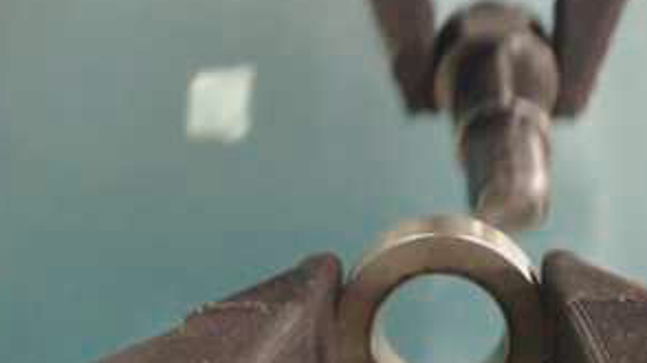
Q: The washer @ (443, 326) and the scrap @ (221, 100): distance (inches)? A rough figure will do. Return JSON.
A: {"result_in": 3}
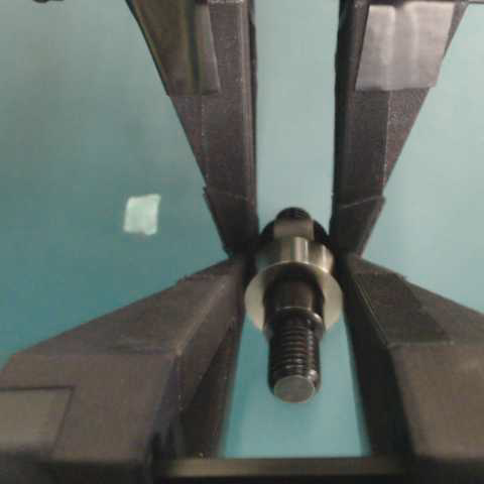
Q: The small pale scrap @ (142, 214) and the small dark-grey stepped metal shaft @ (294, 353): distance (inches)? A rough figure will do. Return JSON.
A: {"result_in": 5}
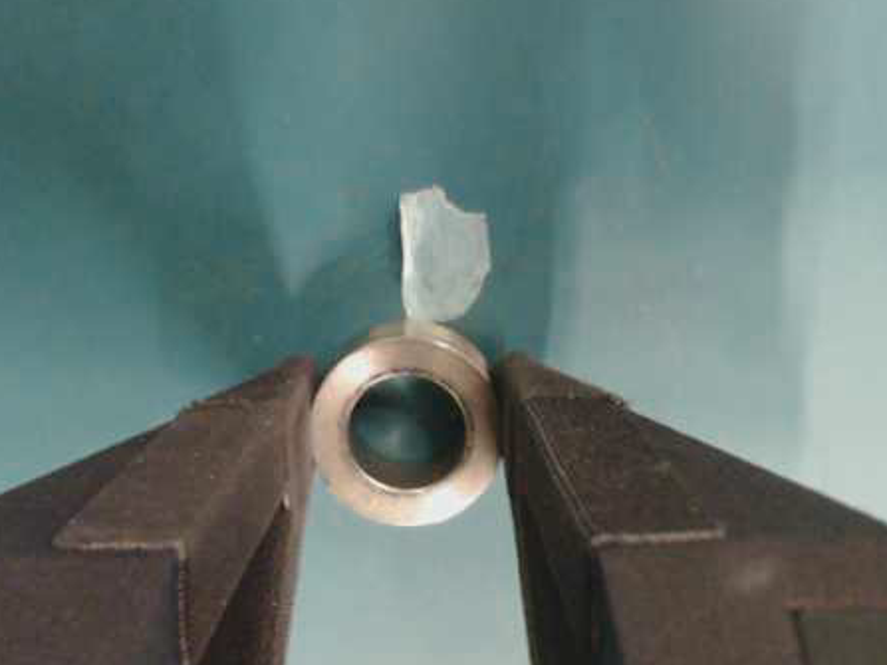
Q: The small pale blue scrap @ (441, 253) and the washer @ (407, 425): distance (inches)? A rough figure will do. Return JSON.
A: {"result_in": 1}
